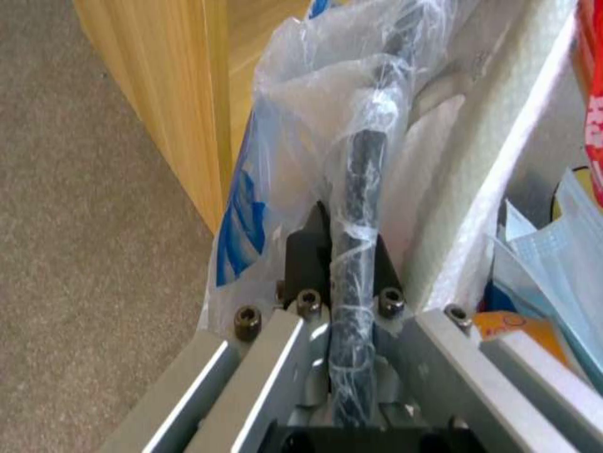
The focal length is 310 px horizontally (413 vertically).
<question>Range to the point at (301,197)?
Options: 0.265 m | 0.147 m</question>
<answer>0.147 m</answer>
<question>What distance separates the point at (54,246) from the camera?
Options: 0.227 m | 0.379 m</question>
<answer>0.379 m</answer>
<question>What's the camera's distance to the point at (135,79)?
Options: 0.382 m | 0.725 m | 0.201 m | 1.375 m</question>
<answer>0.382 m</answer>
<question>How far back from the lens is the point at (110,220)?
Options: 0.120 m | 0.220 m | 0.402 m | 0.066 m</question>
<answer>0.402 m</answer>
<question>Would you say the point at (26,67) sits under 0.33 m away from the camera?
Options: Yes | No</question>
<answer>No</answer>
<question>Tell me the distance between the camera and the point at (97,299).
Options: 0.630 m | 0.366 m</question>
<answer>0.366 m</answer>
